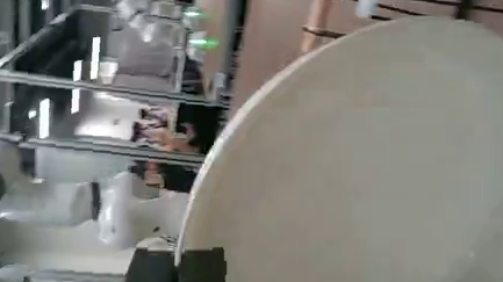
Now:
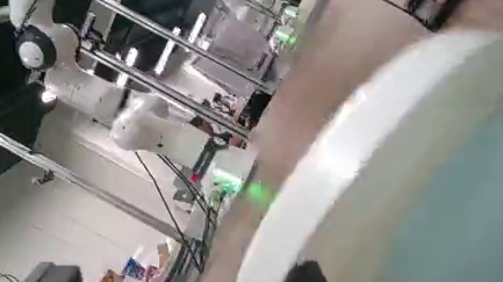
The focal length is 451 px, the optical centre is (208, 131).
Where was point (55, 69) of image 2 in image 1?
[8, 195]
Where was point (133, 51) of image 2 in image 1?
[43, 106]
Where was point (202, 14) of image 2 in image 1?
[96, 38]
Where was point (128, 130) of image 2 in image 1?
[119, 231]
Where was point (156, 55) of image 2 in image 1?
[65, 99]
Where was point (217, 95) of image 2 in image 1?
[143, 111]
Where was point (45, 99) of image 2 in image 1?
out of view
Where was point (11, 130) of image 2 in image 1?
out of view
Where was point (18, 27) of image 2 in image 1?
out of view
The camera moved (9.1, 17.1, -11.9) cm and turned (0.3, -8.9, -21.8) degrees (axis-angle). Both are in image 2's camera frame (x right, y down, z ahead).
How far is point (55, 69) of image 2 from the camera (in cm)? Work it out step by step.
In image 1: (8, 195)
Lens distortion: small
Without the rotation = (8, 195) rotated by (-0.3, 8.9, 21.8) degrees = (76, 132)
Disparity in y = 132 - 69 = 63 px
Pixels from centre = 132 - 131 = 1 px
Depth = (focal length * move down - pixels from centre * move ahead) / disparity = (451 * 17.1 - 1 * (-11.9)) / 63 = (7712.1 - (-11.9)) / 63 = 7724 / 63 = 122.6 cm
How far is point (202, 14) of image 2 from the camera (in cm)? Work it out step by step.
In image 1: (96, 38)
Lens distortion: small
Without the rotation = (96, 38) rotated by (-0.3, 8.9, 21.8) degrees = (207, 21)
Disparity in y = 21 - 14 = 7 px, too small to triangulate
Estimated depth: about 692.2 cm
